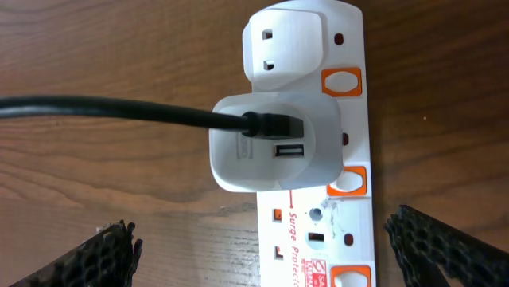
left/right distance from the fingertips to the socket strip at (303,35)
Right 2.8 centimetres
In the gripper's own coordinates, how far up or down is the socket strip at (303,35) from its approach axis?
Up 6.6 centimetres
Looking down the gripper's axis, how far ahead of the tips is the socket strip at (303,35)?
Approx. 8.0 centimetres
